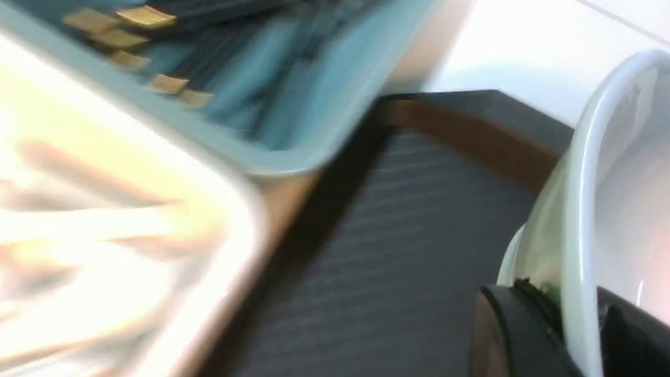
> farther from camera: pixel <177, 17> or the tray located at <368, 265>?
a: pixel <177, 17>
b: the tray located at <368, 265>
a
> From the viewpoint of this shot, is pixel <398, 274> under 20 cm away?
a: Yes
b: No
b
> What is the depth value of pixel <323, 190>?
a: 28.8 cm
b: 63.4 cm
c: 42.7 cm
c
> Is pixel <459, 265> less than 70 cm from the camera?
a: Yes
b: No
a
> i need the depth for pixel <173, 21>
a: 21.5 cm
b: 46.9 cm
b
